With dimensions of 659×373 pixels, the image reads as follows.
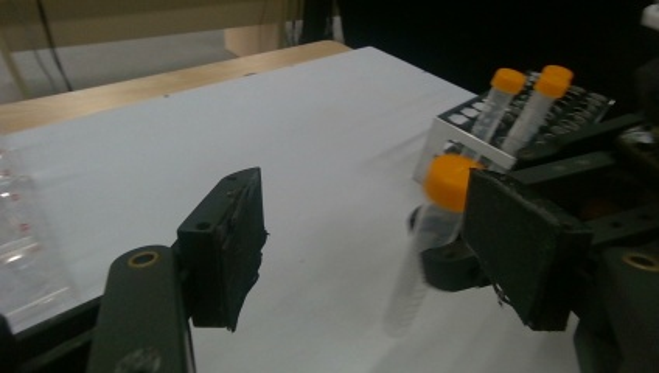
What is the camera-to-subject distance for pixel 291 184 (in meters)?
0.320

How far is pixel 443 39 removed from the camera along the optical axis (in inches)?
44.05

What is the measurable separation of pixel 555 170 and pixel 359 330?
14.8 cm

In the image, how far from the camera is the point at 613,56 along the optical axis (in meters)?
0.781

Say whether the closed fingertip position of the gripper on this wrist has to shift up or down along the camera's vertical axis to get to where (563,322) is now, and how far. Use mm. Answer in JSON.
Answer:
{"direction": "down", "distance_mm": 26}

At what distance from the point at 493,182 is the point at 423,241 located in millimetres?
74

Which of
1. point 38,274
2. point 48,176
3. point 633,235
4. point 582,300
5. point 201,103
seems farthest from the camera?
point 201,103

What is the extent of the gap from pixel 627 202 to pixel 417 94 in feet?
1.299

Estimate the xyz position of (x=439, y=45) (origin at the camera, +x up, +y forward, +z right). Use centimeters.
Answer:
(47.9, 114.2, 37.4)

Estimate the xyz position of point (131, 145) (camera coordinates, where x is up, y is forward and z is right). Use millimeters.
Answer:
(40, 329, -194)

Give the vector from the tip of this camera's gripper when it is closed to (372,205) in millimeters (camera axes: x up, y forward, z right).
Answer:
(-16, 201, 30)

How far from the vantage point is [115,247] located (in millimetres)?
240

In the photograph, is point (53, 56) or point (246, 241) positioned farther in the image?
point (53, 56)

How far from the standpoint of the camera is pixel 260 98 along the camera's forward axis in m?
0.432

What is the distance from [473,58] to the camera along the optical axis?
3.473 feet

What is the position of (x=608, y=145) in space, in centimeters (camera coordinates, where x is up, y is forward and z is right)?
(1.9, 15.6, 13.1)

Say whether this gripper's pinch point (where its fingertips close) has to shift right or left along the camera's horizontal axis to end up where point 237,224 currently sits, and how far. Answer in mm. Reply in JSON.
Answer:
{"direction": "left", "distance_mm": 31}

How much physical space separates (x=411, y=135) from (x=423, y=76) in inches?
7.82

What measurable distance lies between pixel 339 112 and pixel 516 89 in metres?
0.222

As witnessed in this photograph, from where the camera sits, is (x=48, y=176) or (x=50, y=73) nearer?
(x=48, y=176)

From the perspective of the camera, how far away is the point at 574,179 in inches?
5.86

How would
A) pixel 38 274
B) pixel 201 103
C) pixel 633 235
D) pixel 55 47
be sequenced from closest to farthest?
pixel 633 235
pixel 38 274
pixel 201 103
pixel 55 47

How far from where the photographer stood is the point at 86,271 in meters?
0.224

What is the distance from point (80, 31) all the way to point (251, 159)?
1.320 metres

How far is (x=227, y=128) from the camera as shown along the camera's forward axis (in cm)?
37.3

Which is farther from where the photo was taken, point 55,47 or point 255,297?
point 55,47

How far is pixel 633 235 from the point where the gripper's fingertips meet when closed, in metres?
0.097
